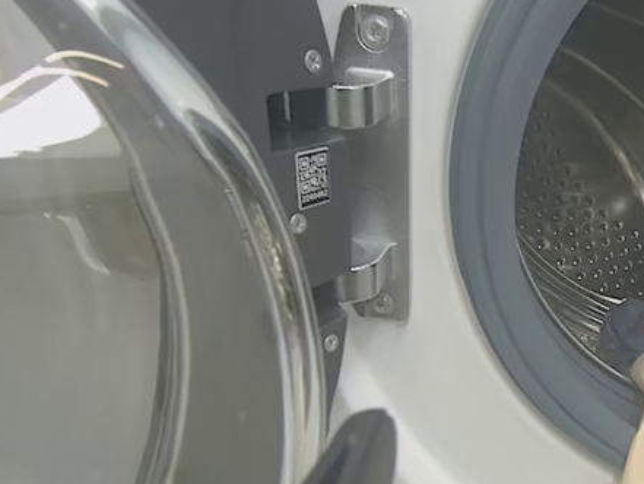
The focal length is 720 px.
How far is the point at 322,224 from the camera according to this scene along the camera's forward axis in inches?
11.50

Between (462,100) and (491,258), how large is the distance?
0.074 meters

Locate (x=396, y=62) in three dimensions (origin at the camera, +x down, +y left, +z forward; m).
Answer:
(-0.075, -0.031, 0.312)

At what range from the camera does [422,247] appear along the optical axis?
13.56 inches

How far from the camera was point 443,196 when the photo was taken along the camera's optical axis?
1.086 feet

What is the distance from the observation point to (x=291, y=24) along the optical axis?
258 millimetres

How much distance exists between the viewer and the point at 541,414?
36.1 centimetres

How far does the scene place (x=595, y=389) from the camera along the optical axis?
0.357 metres

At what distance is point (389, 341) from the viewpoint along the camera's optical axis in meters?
0.371

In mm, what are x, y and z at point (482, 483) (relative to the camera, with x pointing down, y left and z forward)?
(135, -85, 389)

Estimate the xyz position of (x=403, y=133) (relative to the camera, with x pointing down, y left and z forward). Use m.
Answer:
(-0.047, -0.035, 0.323)

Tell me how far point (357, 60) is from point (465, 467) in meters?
0.221

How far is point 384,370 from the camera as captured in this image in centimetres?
37.8

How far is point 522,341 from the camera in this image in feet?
1.138
